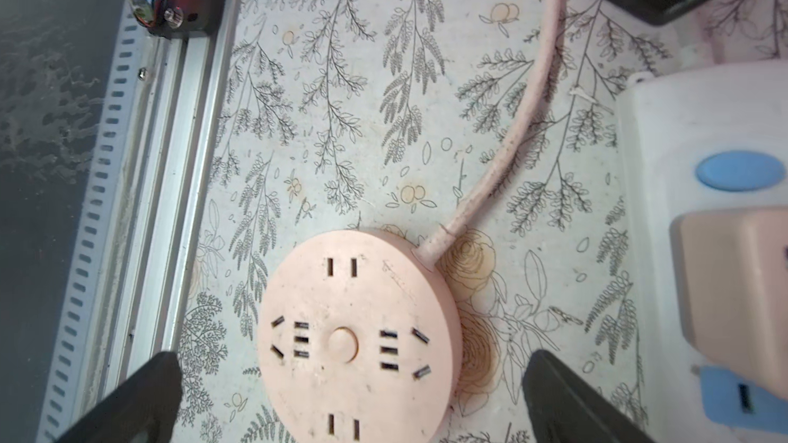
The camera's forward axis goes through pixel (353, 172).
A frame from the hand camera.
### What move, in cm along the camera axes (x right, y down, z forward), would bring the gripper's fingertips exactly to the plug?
(9.7, -2.5, -1.4)

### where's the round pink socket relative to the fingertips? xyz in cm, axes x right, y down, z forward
(-0.2, 4.4, 7.0)

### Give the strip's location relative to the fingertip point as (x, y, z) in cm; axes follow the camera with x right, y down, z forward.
(12.9, -6.5, 2.6)

